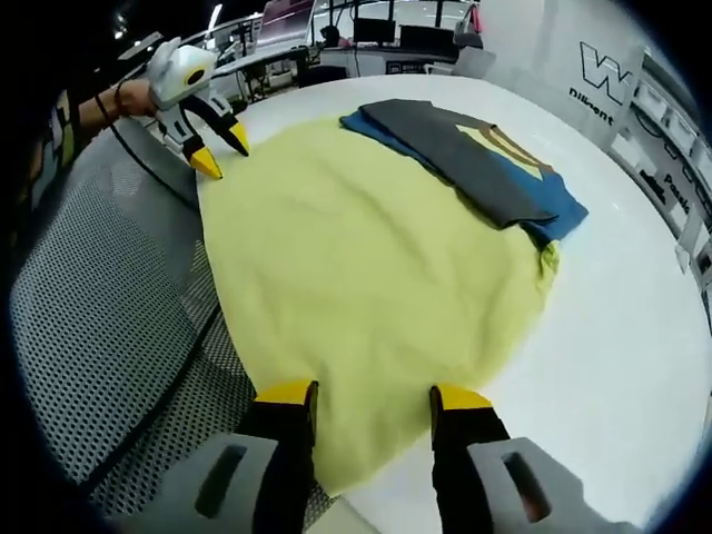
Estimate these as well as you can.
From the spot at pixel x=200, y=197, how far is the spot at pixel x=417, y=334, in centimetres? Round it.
26cm
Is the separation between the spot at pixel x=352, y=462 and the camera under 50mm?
no
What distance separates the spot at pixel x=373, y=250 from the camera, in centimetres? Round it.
16cm
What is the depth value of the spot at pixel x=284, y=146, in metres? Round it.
0.25m
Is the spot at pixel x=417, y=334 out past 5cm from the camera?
yes
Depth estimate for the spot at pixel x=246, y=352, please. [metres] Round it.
0.12m
